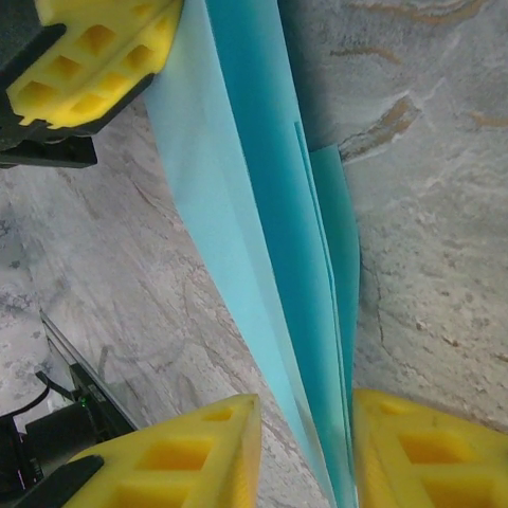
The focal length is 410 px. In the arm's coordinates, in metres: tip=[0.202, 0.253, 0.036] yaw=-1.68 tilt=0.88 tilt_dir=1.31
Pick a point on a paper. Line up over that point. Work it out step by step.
Paper: at (296, 332)
Where the gripper would land: (322, 401)
Error right in the image ≈ -0.010 m
Error up in the image ≈ 0.014 m
Image right, in the arm's axes = (cos(yaw), sin(yaw)) = (cos(-1.68), sin(-1.68)) = (-0.109, -0.994)
Image up, in the arm's axes = (-sin(yaw), cos(yaw)) = (0.994, -0.109)
Move = error right × image right + error up × image up = -0.010 × (-0.109, -0.994) + 0.014 × (0.994, -0.109) = (0.015, 0.008) m
New position = tip + move = (0.202, 0.253) + (0.015, 0.008) = (0.217, 0.261) m
Distance to move = √(0.015² + 0.008²) = 0.017 m
Already lined up (within 0.02 m)? 0.017 < 0.02, so yes
